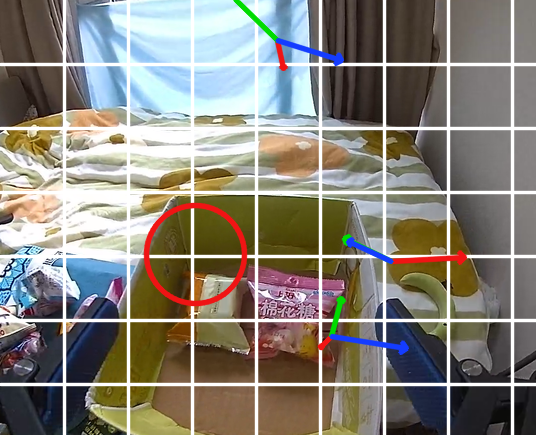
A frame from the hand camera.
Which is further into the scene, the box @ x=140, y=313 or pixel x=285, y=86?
pixel x=285, y=86
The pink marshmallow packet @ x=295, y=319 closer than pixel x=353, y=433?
no
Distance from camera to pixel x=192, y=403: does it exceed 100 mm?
yes
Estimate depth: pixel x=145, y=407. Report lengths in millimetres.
269 mm
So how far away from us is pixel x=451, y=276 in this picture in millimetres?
613 mm
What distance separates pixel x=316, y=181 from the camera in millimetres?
894 mm
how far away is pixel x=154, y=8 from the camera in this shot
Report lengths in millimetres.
1134 mm
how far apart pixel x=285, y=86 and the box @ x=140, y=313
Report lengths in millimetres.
1337 mm
